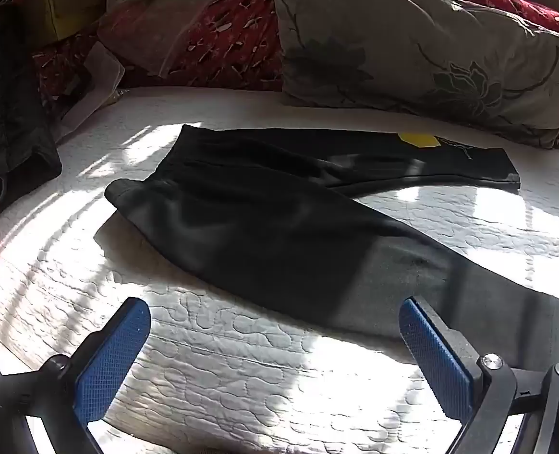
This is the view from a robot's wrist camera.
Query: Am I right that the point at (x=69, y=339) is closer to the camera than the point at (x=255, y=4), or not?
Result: yes
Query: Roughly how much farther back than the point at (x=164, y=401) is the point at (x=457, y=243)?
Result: 7.3 centimeters
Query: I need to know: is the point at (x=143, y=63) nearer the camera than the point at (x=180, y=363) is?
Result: no
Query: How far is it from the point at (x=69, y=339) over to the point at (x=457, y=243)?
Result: 44.3 centimeters
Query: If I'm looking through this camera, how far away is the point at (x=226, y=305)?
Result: 25.1 centimeters
